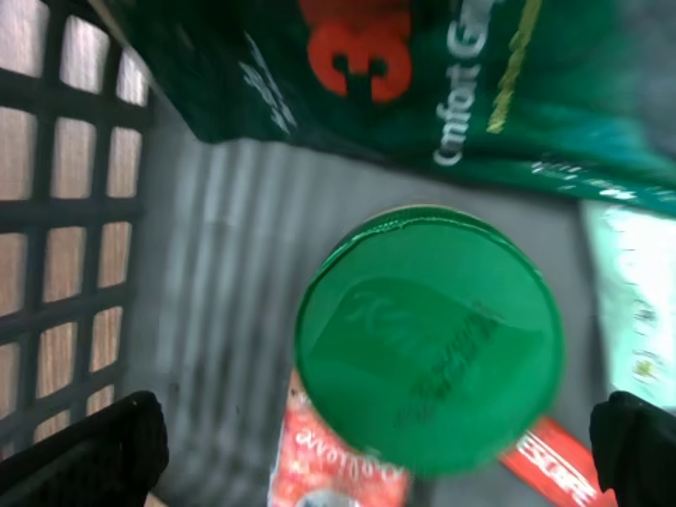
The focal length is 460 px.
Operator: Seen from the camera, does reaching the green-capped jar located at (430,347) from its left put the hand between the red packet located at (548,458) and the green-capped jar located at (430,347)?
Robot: No.
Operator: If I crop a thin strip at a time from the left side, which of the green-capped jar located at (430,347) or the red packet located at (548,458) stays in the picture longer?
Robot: The red packet.
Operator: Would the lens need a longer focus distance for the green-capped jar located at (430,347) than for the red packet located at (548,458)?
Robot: No.
